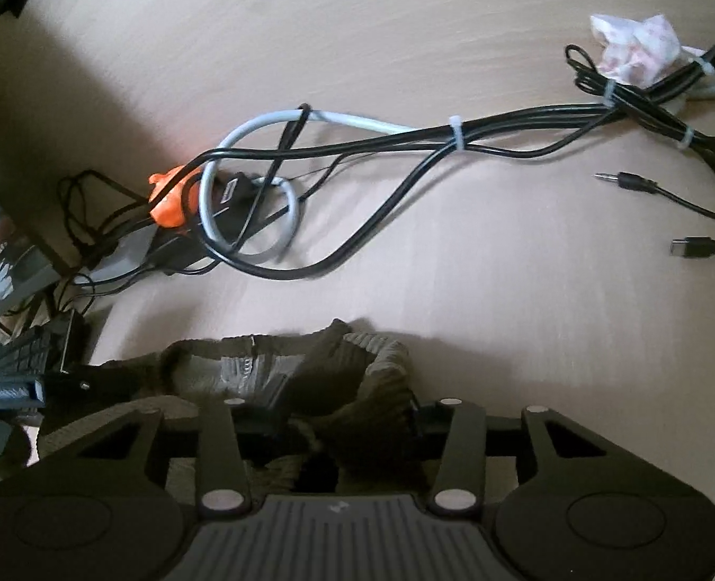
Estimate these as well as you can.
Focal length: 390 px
Q1. Estimate the camera's range to the olive ribbed garment seen at x=376, y=378. (Unit: centimeters)
A1. 13.2

Q2. Next, the distance between the olive ribbed garment seen at x=376, y=378 and pixel x=539, y=176. (Unit: centimeters)
A2. 15.0

Q3. I want to know how far the tabletop seen at x=440, y=13 is from the camera. (Unit: centimeters)
A3. 18.3

Q4. Find the distance between pixel x=539, y=176 and the camera. (Unit: centimeters)
A4. 19.8

